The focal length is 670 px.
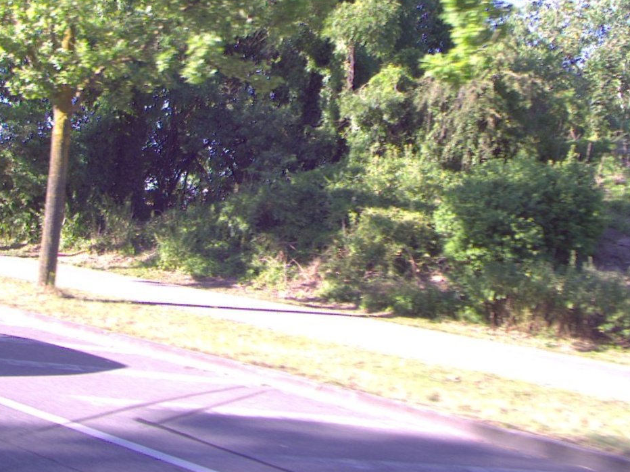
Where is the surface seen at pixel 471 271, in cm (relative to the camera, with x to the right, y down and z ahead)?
(334, 74, 1513)

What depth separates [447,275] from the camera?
15605 millimetres

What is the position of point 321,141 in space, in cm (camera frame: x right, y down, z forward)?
(15, -292, 2159)

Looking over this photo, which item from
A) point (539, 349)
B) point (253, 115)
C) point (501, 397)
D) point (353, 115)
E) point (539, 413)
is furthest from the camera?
point (253, 115)

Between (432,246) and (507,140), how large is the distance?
485 centimetres

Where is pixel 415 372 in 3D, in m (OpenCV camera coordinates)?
(1.26, 1.69, 8.79)

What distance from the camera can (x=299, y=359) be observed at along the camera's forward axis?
8.66 metres

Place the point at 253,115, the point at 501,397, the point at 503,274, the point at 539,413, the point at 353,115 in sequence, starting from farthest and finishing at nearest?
the point at 253,115 → the point at 353,115 → the point at 503,274 → the point at 501,397 → the point at 539,413

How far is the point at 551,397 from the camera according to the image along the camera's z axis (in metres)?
8.46

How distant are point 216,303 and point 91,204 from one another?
28.6 feet

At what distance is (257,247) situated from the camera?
16.9 metres

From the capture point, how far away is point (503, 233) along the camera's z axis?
15.1 m

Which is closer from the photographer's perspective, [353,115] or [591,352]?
[591,352]

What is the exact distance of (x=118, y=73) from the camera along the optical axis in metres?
10.6

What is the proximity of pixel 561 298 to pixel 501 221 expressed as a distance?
240 cm

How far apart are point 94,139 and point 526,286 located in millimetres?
13456

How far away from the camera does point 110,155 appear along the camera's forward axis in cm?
2077

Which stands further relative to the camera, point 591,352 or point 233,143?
point 233,143

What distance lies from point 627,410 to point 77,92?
881cm

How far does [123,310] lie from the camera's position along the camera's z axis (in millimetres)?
10625

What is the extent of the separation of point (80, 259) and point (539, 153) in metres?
12.9

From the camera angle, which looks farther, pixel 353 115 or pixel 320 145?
pixel 320 145

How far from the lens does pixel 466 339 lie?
12207 millimetres
